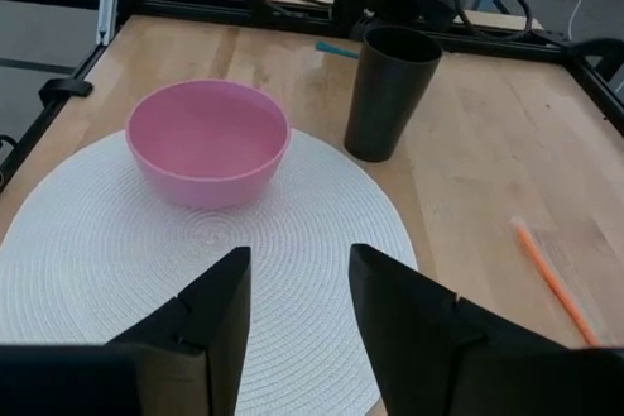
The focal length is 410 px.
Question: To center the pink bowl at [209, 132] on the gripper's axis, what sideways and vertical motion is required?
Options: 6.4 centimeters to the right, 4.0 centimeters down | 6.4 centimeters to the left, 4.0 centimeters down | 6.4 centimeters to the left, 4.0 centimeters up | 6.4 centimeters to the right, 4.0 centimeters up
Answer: 6.4 centimeters to the left, 4.0 centimeters down

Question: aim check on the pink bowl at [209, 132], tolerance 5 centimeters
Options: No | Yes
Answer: No

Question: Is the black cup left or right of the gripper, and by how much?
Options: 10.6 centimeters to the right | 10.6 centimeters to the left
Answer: 10.6 centimeters to the right

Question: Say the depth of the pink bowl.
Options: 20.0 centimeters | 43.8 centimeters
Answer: 43.8 centimeters

